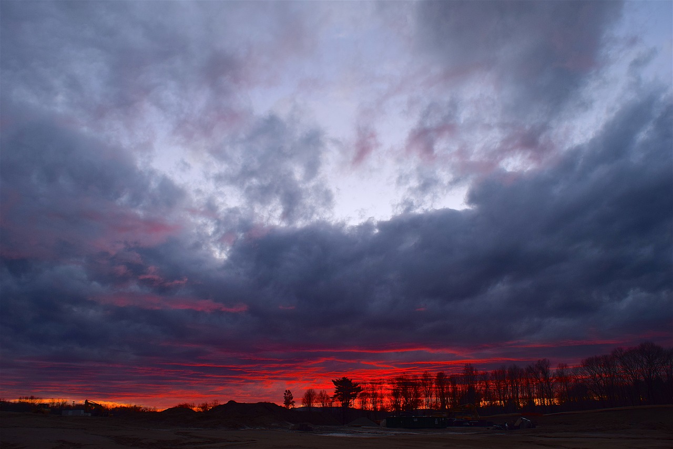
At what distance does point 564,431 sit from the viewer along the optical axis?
203 ft

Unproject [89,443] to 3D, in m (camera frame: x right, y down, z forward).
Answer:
(-22.16, 19.66, 38.31)

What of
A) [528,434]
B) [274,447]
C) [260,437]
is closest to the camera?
[274,447]

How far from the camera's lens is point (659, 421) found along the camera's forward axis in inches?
2493

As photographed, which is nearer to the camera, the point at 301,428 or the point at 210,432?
the point at 210,432

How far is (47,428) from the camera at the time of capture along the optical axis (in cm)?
5356

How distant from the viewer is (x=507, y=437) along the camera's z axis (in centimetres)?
5328

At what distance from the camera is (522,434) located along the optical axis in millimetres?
59938

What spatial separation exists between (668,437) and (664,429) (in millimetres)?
12844

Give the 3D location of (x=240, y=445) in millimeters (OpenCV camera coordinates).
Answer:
(-8400, 19249, 37156)

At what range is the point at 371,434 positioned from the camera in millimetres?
62750

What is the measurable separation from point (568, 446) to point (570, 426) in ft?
128

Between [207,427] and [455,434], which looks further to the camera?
[207,427]

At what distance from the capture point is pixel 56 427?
56781mm

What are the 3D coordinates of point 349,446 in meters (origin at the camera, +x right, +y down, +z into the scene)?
(1.11, 18.41, 35.38)

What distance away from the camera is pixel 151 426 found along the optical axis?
238 ft

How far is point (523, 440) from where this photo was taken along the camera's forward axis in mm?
45844

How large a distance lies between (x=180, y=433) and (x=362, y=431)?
31949 mm

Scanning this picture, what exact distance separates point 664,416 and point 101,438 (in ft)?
254

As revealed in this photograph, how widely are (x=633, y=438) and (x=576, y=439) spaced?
7.56 meters

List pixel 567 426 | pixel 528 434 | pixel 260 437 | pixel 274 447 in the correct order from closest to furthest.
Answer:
pixel 274 447, pixel 260 437, pixel 528 434, pixel 567 426

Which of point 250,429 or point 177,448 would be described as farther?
point 250,429

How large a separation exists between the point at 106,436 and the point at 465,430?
5862 centimetres
